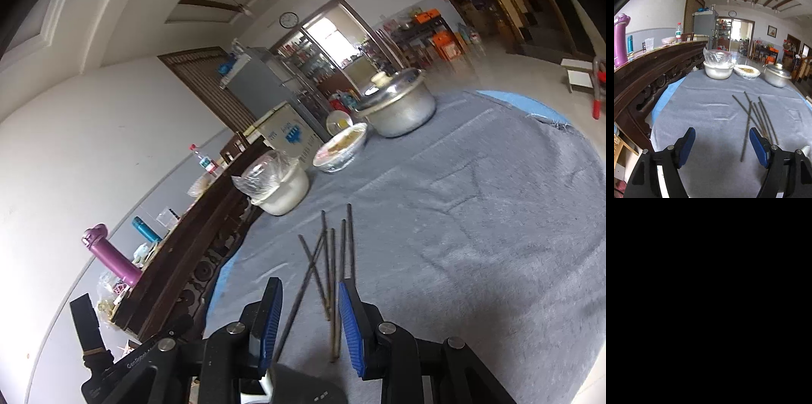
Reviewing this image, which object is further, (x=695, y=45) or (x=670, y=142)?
(x=695, y=45)

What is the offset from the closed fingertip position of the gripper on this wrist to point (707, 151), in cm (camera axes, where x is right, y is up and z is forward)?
(-2.9, -9.0, 8.5)

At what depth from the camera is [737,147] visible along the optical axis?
22.1cm

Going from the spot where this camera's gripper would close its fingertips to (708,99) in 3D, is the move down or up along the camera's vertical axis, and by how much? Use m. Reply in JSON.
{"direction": "up", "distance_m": 0.039}

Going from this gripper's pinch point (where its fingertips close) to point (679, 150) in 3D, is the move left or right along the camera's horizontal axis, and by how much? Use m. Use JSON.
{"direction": "left", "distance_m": 0.042}

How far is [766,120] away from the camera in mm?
295

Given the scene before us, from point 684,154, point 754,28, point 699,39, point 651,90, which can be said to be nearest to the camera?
point 684,154

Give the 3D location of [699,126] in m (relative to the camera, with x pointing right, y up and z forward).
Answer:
(-0.042, -0.082, 0.275)

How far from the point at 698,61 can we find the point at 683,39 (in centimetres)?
77.6

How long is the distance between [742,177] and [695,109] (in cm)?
26.2

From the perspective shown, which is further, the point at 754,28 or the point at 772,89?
the point at 754,28

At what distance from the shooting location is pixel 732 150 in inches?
8.42

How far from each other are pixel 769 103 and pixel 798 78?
3.16m

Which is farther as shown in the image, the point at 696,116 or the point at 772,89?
the point at 772,89

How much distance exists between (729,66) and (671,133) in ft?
1.37

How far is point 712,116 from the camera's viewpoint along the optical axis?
0.31 m

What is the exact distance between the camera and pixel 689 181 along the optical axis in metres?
0.14

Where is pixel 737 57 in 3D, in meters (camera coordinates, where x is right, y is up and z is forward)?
(1.053, 1.886, 3.855)

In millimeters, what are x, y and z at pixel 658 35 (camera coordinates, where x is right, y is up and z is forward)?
(-1011, 1155, 1199)

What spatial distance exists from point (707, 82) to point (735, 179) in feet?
1.47

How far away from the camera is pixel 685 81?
1.620ft

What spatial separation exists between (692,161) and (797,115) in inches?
19.00

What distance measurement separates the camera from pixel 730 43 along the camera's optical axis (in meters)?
4.01

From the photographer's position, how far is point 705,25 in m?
2.20

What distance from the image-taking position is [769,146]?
0.07 metres

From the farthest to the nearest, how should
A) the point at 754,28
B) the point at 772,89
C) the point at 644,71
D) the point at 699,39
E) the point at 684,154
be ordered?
1. the point at 754,28
2. the point at 699,39
3. the point at 772,89
4. the point at 644,71
5. the point at 684,154

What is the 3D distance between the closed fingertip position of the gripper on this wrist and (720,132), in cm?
14.2
